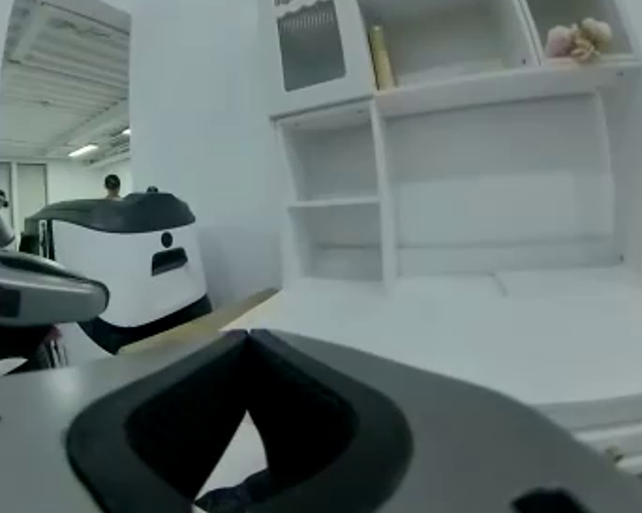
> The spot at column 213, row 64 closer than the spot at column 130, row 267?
No
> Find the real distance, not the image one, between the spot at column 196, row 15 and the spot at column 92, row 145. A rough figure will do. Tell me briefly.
Somewhere around 4434 mm.
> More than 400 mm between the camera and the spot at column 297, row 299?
Yes
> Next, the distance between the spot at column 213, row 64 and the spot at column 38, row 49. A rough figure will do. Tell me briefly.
The distance is about 2282 mm.
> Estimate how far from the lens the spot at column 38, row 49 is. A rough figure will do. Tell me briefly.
Estimated at 1304 mm.
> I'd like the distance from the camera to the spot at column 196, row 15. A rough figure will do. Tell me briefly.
The camera is 991 mm from the spot at column 196, row 15.
